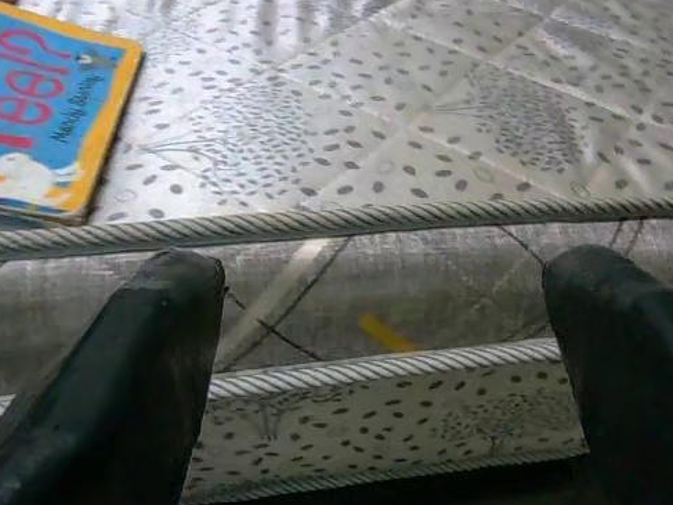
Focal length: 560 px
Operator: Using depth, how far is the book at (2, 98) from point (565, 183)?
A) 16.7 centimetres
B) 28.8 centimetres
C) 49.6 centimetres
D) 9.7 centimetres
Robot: B
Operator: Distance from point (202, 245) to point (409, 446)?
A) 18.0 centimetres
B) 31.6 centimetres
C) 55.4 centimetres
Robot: A
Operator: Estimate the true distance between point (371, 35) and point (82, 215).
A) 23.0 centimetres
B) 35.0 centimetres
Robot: A
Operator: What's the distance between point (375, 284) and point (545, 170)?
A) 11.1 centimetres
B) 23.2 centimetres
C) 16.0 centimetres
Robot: A
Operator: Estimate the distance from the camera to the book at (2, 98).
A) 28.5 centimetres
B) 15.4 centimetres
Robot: A
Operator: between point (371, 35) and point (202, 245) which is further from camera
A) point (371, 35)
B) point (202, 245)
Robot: A
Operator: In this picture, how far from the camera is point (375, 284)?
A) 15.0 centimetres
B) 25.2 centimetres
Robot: B
